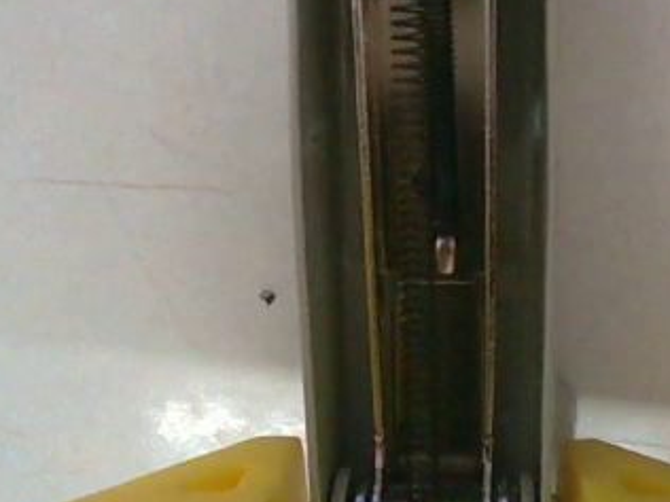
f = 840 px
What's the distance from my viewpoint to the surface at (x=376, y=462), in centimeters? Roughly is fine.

9 centimeters

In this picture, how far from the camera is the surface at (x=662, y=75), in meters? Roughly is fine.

0.09 meters

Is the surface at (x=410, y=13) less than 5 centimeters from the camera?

no

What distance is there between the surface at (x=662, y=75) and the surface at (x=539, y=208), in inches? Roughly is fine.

1 inch

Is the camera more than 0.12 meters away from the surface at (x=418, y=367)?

no

